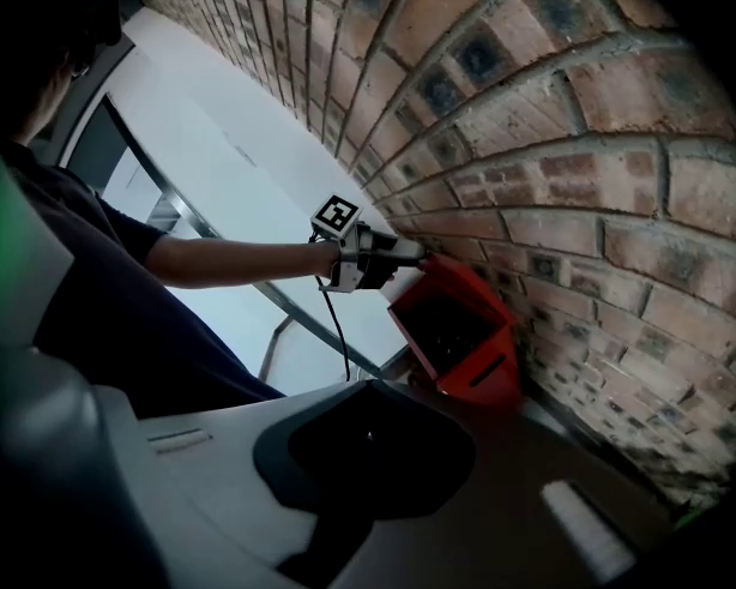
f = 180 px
Prompt: distance camera point (366, 239)
A) 18.6cm
B) 27.2cm
Response: B)

Prompt: closer one? point (313, 342) / point (512, 173)
A) point (313, 342)
B) point (512, 173)
Response: B)

Prompt: What's the distance to point (248, 323) from the camera position?
A) 328.1cm
B) 680.4cm
Response: A)

